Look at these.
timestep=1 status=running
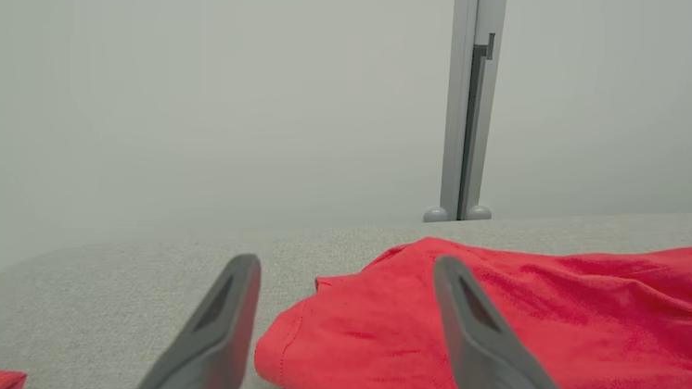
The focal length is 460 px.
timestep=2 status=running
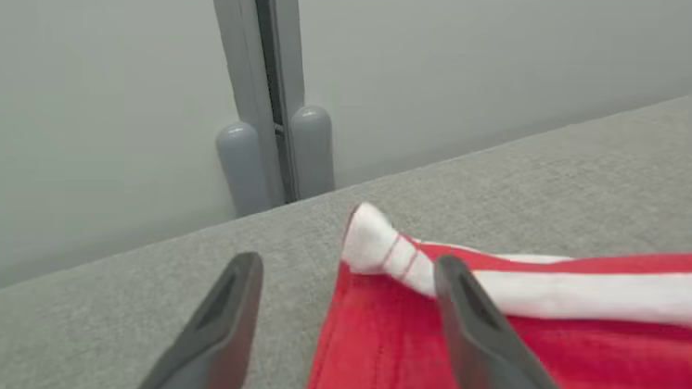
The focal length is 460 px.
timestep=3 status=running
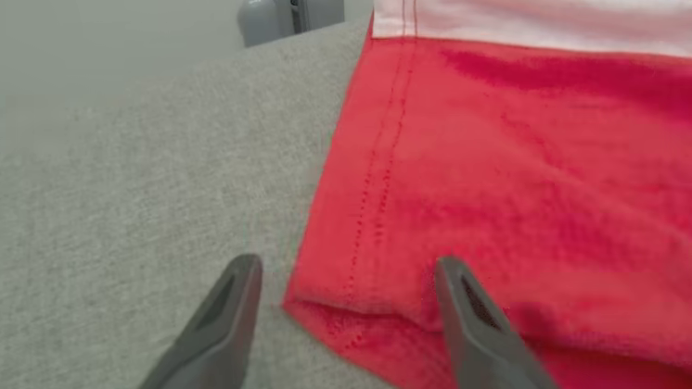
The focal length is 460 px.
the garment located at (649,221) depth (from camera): 4.3 inches
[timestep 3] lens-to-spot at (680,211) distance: 4.7 inches
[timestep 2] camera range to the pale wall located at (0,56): 12.3 inches
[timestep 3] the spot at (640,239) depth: 4.2 inches
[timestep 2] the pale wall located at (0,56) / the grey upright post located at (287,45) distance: 7.9 inches
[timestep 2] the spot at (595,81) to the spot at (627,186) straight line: 17.1 inches
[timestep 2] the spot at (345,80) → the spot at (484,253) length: 12.3 inches
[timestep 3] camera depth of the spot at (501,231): 4.6 inches
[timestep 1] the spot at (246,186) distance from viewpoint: 28.0 inches
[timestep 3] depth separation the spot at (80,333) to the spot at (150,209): 1.1 inches
